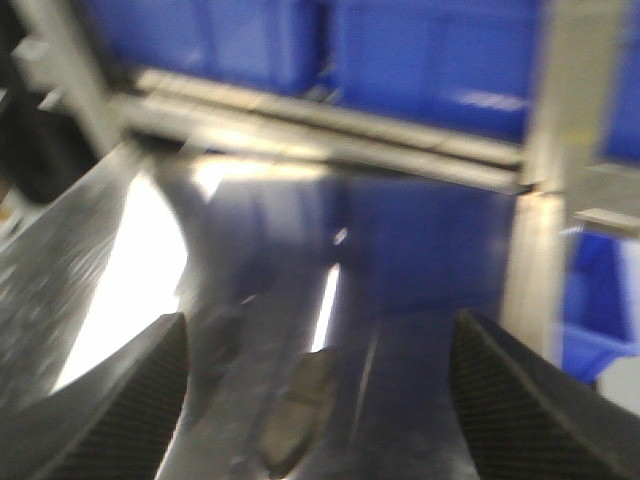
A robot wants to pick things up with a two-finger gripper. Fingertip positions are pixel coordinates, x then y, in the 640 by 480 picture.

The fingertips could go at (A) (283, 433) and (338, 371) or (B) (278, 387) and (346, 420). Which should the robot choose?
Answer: B

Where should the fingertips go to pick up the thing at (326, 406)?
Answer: [[282, 388], [348, 409]]

